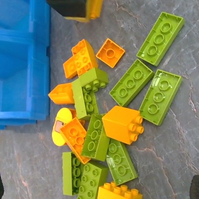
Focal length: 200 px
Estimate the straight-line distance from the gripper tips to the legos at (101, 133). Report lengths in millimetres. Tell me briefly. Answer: Straight-line range from the fingertips to the legos at (101, 133): 171 millimeters.
